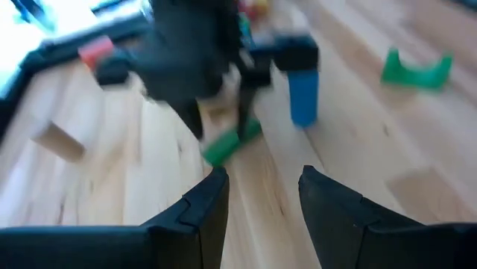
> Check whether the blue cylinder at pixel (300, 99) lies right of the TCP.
yes
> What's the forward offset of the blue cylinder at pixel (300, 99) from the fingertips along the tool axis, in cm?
14.6 cm in the pointing direction.
